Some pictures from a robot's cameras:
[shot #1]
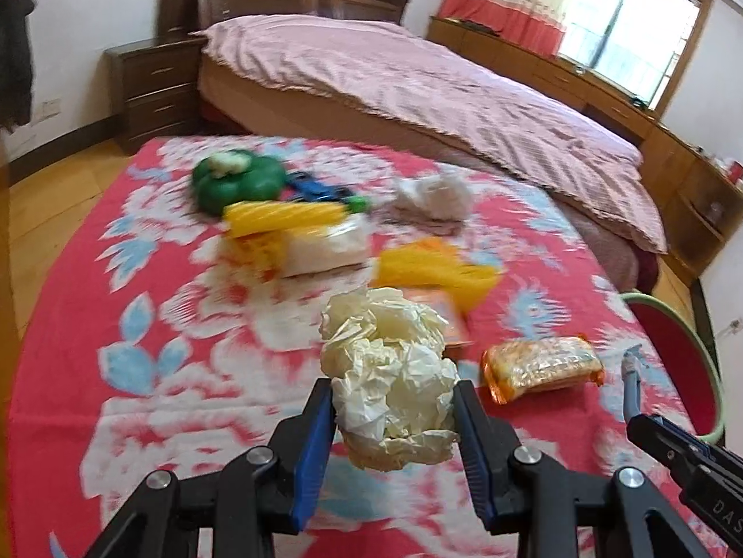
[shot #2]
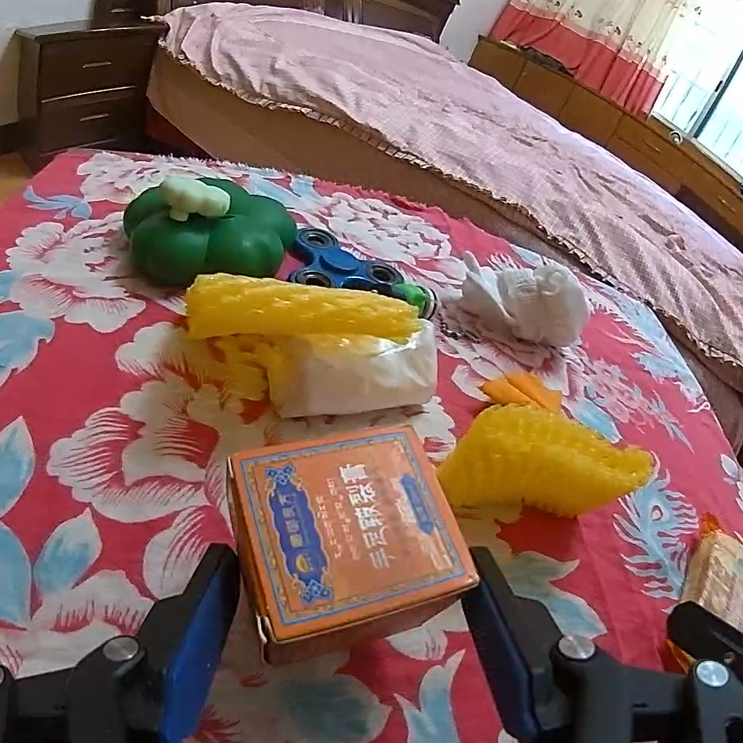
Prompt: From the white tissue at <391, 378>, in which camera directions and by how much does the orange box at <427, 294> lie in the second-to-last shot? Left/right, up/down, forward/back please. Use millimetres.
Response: right by 19 millimetres, up by 28 millimetres, forward by 95 millimetres

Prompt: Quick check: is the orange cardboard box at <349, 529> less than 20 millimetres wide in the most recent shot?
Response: no

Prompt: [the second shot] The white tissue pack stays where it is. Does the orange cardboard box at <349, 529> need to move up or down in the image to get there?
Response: up

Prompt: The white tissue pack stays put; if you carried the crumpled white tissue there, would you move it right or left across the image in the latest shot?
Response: left

